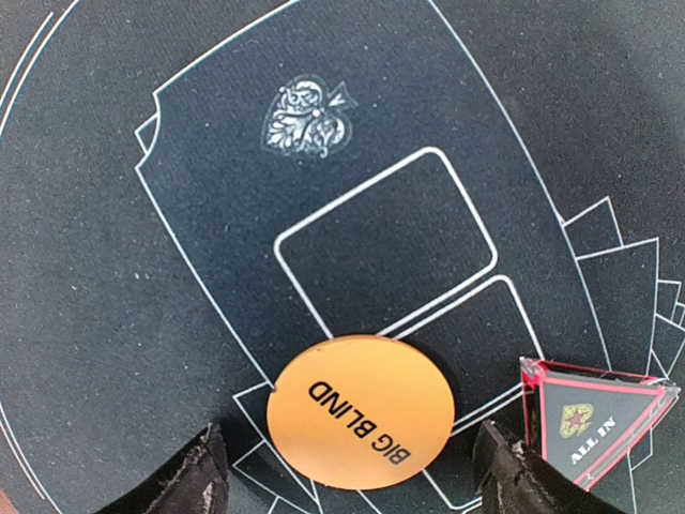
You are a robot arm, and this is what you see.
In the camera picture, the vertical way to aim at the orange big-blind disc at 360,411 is up.
